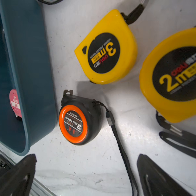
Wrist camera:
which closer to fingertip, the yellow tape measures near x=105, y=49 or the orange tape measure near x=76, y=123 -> closer: the orange tape measure
